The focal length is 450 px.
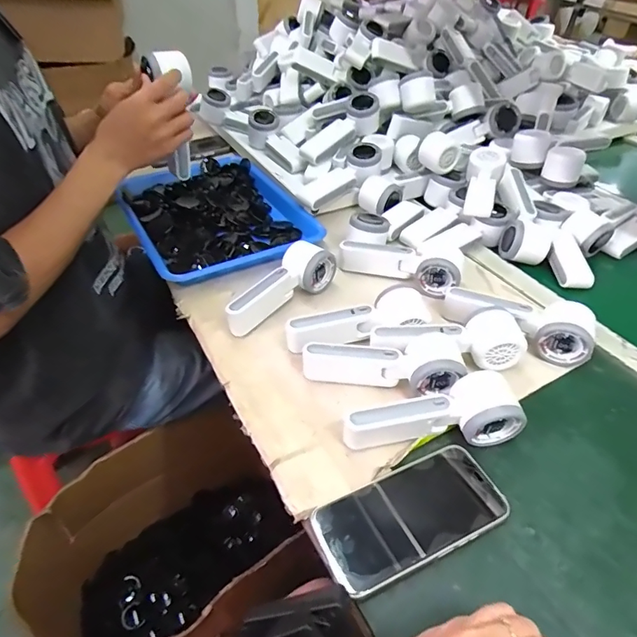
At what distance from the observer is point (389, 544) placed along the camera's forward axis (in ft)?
1.203

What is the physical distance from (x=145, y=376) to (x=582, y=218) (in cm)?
72.2

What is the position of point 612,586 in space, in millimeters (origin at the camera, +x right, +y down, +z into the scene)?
(231, 210, 354)

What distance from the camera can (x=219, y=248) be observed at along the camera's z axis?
26.42 inches

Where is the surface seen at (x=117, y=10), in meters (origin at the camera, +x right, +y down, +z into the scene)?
(-0.919, -1.409, 2.061)

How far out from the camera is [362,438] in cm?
41.5

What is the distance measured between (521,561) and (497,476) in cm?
7.4

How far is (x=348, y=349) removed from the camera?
1.555 feet

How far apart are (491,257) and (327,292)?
259 mm

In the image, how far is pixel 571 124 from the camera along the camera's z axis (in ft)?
3.187

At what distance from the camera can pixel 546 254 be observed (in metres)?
0.656

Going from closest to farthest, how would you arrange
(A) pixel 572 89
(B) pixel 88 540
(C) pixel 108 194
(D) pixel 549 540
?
(D) pixel 549 540, (C) pixel 108 194, (B) pixel 88 540, (A) pixel 572 89

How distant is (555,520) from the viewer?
1.283 feet

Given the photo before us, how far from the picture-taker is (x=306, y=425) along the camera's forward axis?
45.3cm

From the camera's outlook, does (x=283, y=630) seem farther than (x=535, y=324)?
No

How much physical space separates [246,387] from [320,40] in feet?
3.046

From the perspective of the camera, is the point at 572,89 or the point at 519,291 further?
the point at 572,89

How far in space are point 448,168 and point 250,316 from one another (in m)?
0.454

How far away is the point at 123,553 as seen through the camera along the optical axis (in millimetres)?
887

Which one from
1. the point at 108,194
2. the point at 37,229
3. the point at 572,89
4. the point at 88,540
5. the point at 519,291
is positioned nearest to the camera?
the point at 37,229

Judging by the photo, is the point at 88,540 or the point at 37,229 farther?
the point at 88,540

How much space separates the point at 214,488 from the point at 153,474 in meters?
0.165

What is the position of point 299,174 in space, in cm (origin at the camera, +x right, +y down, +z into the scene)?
(-3.3, -25.5, 80.1)
